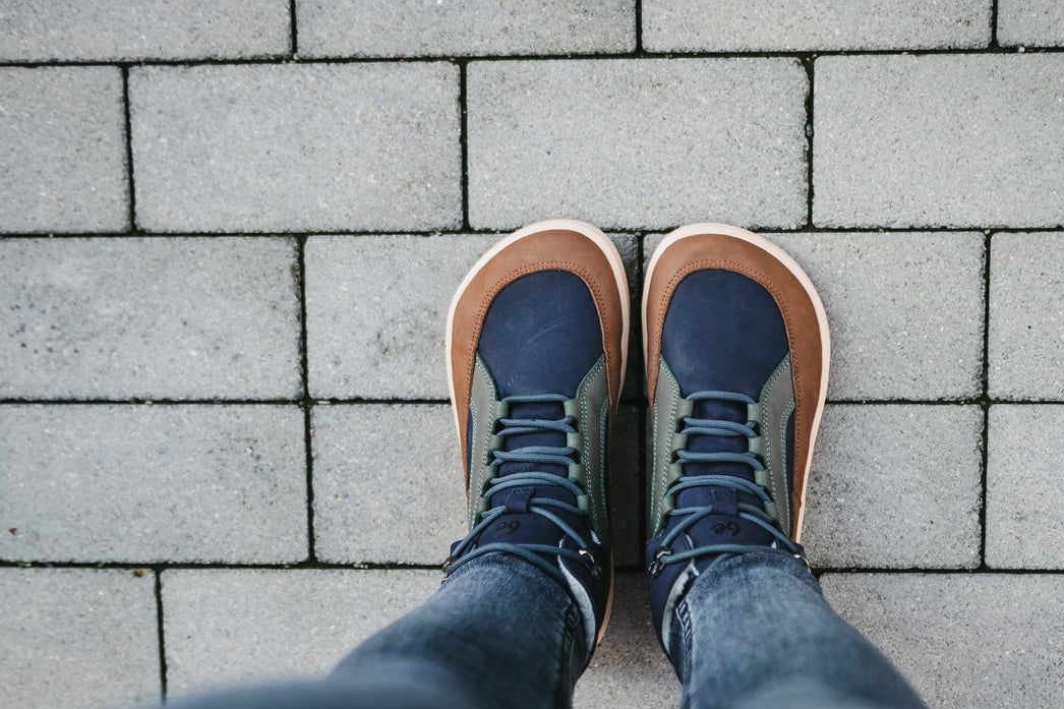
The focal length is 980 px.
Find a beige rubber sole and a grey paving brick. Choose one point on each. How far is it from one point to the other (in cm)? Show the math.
Beige rubber sole: pixel (625, 338), depth ≈ 59.7 cm
Grey paving brick: pixel (990, 138), depth ≈ 55.6 cm
Difference in the image plane ≈ 23.4 cm
Depth difference = 59.7 - 55.6 = 4.1 cm
Distance = √(difference in the image plane² + depth difference²) = √(23.4² + 4.1²) = 23.8 cm
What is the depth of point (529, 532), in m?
0.552
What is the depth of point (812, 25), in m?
0.556
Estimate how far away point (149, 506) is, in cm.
59.1
